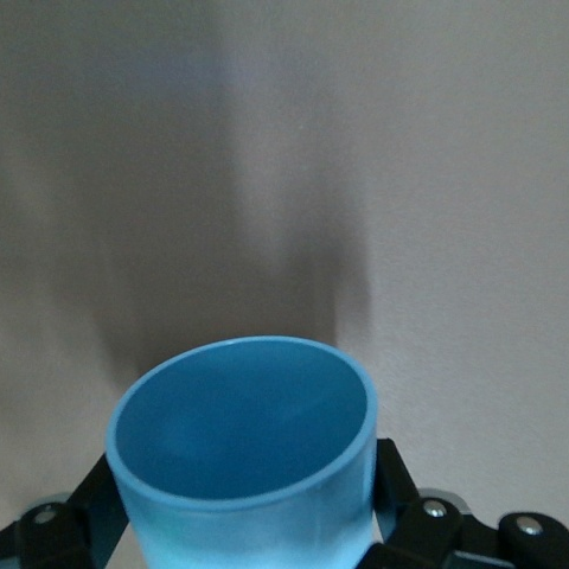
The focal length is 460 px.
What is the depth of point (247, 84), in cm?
17.0
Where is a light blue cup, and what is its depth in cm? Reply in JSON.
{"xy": [241, 445], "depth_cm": 17.4}
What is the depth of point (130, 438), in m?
0.136
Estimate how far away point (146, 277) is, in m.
0.180
